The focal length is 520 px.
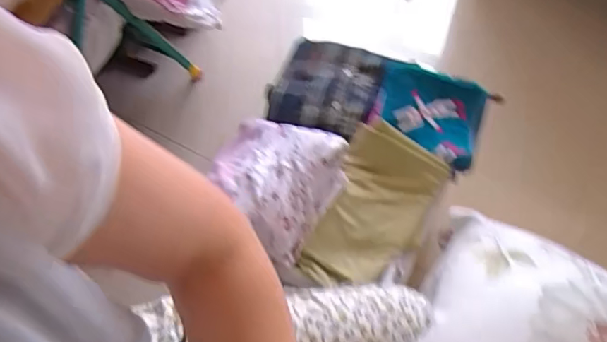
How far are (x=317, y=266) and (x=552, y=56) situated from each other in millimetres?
1186

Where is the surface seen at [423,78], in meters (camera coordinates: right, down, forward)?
(0.207, -0.160, 0.907)

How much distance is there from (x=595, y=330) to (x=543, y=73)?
1275 millimetres

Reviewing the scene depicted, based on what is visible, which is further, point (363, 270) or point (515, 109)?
point (515, 109)

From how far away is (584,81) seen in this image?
62.84 inches

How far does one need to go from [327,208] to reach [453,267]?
9.76 inches

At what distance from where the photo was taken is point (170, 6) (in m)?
1.091

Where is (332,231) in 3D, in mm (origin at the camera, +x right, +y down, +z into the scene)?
(45, 94, 805)

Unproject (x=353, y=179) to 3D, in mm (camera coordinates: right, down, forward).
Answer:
(81, 14, 855)

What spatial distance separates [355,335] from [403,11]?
4.964 ft

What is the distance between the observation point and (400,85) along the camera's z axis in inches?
36.07

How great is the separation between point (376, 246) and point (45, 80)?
64.7 centimetres

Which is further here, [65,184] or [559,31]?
[559,31]

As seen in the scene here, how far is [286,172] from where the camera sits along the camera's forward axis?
822mm

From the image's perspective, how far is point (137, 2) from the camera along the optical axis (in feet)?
3.413

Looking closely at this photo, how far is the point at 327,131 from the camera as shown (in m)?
0.861

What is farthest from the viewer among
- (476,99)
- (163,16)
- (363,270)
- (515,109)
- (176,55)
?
(515,109)

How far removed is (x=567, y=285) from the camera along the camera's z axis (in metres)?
0.576

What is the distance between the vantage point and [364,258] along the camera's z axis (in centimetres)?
79.0

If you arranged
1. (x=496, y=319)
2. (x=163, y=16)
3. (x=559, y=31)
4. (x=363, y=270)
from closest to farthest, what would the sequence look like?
(x=496, y=319) → (x=363, y=270) → (x=163, y=16) → (x=559, y=31)

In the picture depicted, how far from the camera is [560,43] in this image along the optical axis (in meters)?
1.562

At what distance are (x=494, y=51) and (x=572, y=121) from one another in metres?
0.323

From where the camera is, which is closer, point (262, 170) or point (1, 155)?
point (1, 155)
